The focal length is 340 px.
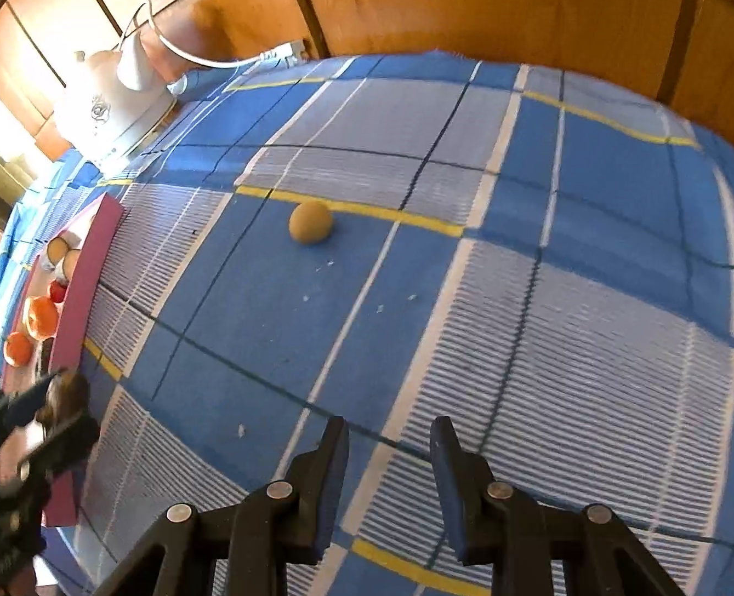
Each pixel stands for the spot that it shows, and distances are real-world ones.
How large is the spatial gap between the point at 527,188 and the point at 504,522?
17.1cm

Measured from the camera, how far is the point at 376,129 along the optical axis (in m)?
0.22

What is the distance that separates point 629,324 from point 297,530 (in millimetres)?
161

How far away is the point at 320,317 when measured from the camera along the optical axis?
165mm

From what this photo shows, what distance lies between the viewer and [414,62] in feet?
0.86

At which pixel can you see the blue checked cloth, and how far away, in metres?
[587,309], 0.134 metres

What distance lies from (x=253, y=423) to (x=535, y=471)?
0.422 ft

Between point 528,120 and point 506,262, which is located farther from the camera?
point 528,120

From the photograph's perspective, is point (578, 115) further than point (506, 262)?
Yes

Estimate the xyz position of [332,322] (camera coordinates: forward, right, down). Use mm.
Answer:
(162, -17, 12)

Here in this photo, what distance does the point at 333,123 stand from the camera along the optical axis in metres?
0.24

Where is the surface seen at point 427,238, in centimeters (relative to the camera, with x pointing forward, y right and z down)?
(17.1, 3.1, -3.1)

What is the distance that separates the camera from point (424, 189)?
0.613ft

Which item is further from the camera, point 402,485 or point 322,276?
point 322,276

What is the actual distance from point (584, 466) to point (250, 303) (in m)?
0.18

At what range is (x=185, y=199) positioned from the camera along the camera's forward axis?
0.24 metres

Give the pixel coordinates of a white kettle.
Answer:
(116, 90)

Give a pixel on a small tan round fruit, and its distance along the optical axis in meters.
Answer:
(311, 222), 0.176 meters

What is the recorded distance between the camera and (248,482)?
0.13 meters

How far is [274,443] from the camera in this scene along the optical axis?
5.52 inches
